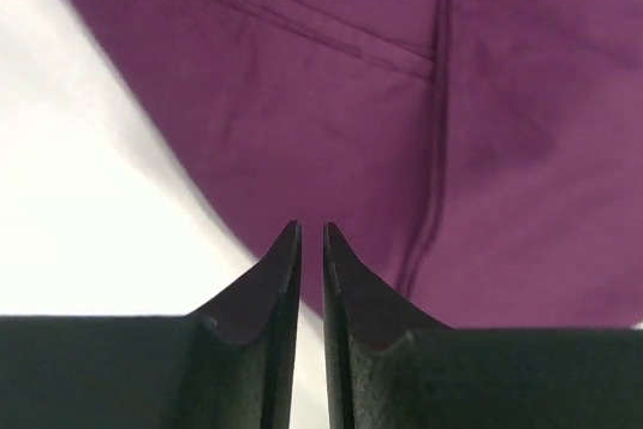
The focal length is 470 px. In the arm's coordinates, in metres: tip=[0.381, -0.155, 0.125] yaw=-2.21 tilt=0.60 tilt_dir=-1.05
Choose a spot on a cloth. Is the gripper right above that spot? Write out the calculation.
Cloth: pixel (441, 69)
Spot straight below the gripper: (257, 145)
Offset right in the image ≈ 0.107 m
Offset up in the image ≈ 0.039 m
Image right, in the arm's axes = (cos(yaw), sin(yaw)) = (cos(-2.21), sin(-2.21)) = (-0.597, -0.803)
Image up, in the arm's axes = (-sin(yaw), cos(yaw)) = (0.803, -0.597)
Move = offset right × image right + offset up × image up = 0.107 × (-0.597, -0.803) + 0.039 × (0.803, -0.597) = (-0.033, -0.109) m
New position = tip + move = (0.381, -0.155) + (-0.033, -0.109) = (0.348, -0.264) m
Length of the move = √((-0.033)² + (-0.109)²) = 0.114 m
Lined up (within 0.02 m)? 0.114 ≥ 0.02, so no
